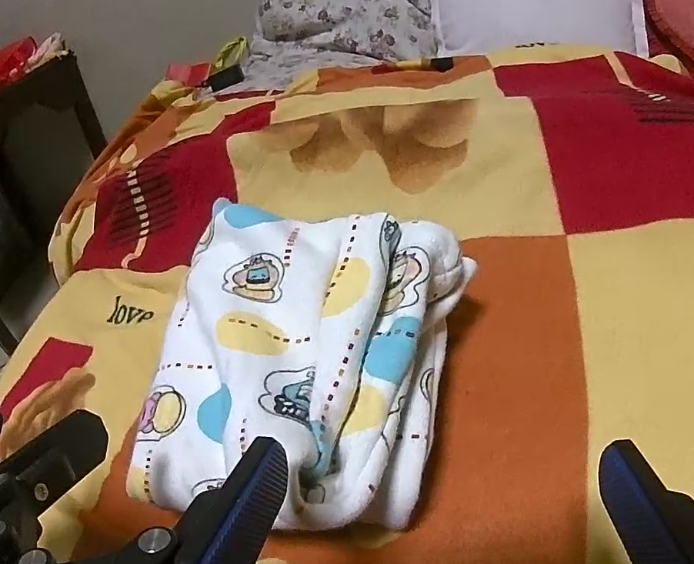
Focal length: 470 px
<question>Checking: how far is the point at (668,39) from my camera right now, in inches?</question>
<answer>23.9</answer>
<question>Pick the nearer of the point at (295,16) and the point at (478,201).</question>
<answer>point at (478,201)</answer>
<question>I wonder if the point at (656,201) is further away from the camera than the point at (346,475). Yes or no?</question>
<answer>yes</answer>
